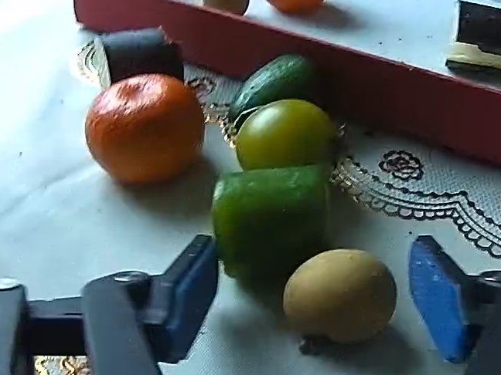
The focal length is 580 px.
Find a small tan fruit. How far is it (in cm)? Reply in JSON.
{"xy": [338, 295], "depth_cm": 14.5}
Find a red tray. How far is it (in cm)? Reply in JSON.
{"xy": [473, 122], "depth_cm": 21.9}
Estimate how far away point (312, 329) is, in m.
0.15
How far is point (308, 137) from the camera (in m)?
0.20
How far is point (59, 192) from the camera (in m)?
0.20
